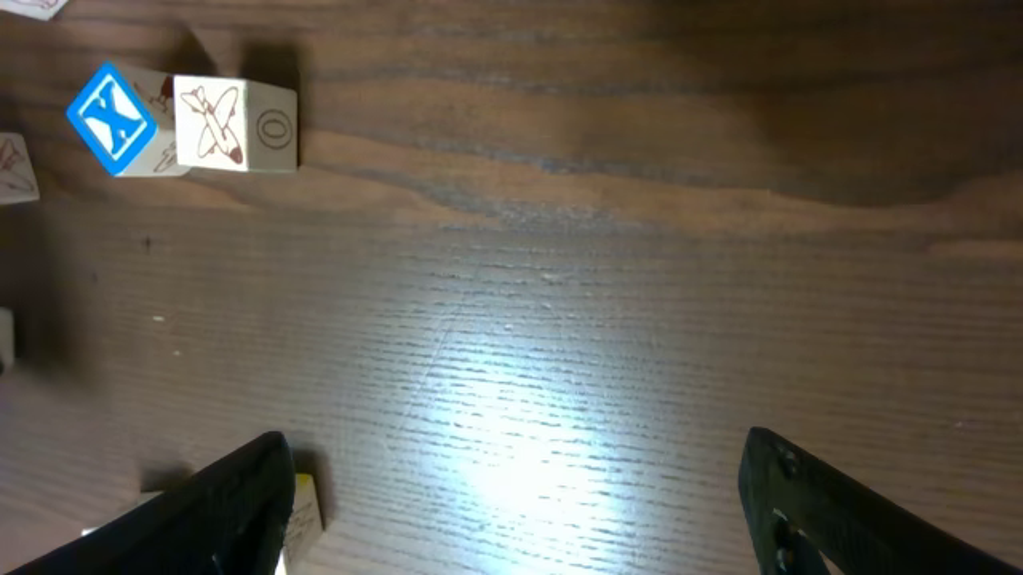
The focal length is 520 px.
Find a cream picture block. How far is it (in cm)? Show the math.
Position in the image: (235, 122)
Opposite edges: (233, 170), (238, 79)
Size in pixels = √((238 − 233)² + (170 − 79)²) = 91 px
Real size ≈ 3.0 cm
Distance from the camera = focal length × real size / size in pixels = 520 × 3.0 / 91 = 17.1 cm
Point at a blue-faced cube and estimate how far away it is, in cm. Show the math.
Position in the image: (122, 106)
Opposite edges: (114, 65), (133, 175)
Size in pixels = √((133 − 114)² + (175 − 65)²) = 112 px
Real size ≈ 3.8 cm
Distance from the camera = focal length × real size / size in pixels = 520 × 3.8 / 112 = 17.6 cm
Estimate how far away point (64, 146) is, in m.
0.228
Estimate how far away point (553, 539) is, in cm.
21.3
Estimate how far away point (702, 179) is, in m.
0.171
